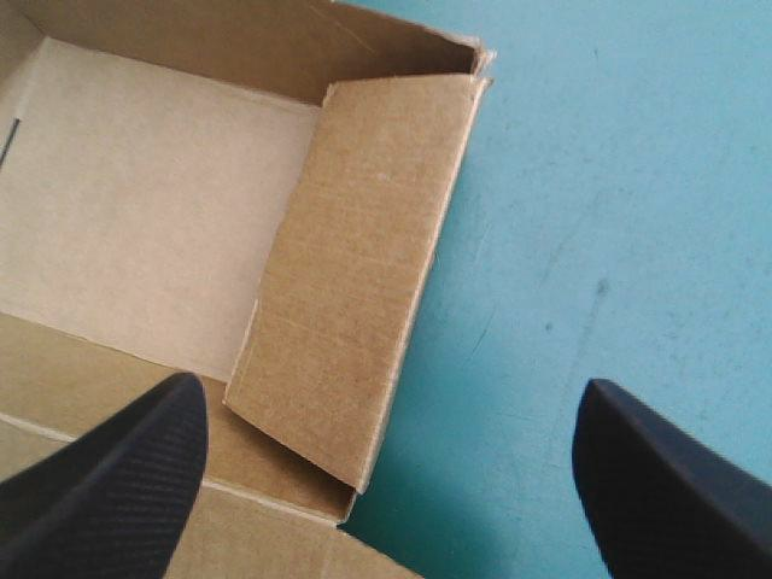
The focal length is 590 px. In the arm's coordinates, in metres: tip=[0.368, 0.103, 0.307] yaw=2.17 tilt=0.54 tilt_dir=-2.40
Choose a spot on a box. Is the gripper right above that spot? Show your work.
Box: pixel (229, 171)
Where the gripper would land: (416, 384)
Gap right in the picture: about -0.116 m
Gap up in the picture: about 0.126 m
Picture right, in the arm's axes = (cos(yaw), sin(yaw)) = (cos(2.17), sin(2.17)) = (-0.564, 0.826)
Picture up, in the arm's axes = (-sin(yaw), cos(yaw)) = (-0.826, -0.564)
Move = gap right * picture right + gap up * picture up = -0.116 * (-0.564, 0.826) + 0.126 * (-0.826, -0.564) = (-0.039, -0.167) m
Target = tip + move = (0.368, 0.103) + (-0.039, -0.167) = (0.329, -0.064) m
Distance to move = sqrt((-0.039)^2 + (-0.167)^2) = 0.171 m
Lined up (within 0.02 m)? 0.171 >= 0.02, so no
